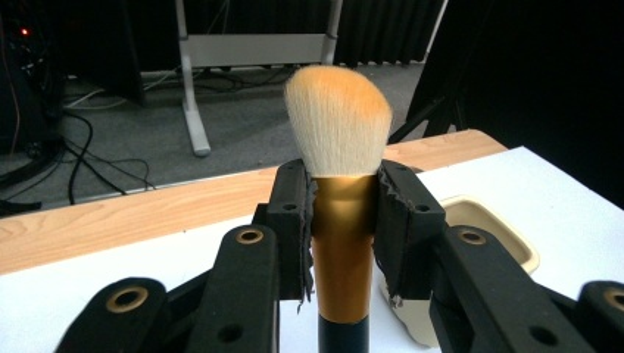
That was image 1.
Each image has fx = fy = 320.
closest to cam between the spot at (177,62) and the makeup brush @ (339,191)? The makeup brush @ (339,191), by the look of it.
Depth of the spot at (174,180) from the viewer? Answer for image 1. The spot at (174,180) sits about 4.3 ft away.
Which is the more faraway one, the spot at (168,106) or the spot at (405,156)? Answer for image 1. The spot at (168,106) lies farther out.
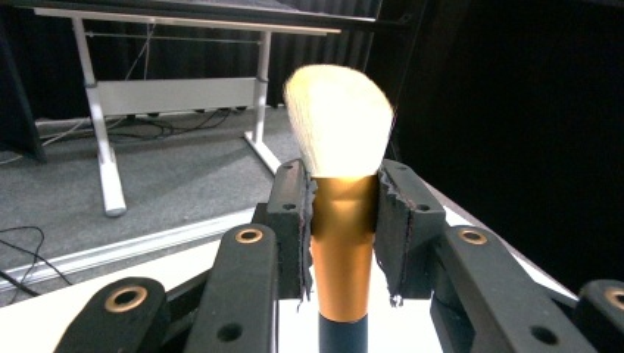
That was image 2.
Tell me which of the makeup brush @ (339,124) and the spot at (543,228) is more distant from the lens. The spot at (543,228) is farther.
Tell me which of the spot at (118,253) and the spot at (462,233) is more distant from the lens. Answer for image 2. It's the spot at (118,253).
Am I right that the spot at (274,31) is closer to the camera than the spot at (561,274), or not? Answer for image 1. Nope
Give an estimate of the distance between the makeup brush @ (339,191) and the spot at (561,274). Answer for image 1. roughly 1.4 ft
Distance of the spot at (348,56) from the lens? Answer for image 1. 7.8 ft, roughly.
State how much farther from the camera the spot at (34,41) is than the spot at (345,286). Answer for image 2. Around 4.5 ft, I think.
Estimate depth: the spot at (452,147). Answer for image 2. Approximately 4.2 ft.
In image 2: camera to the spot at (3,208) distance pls Close to 3.9 ft.
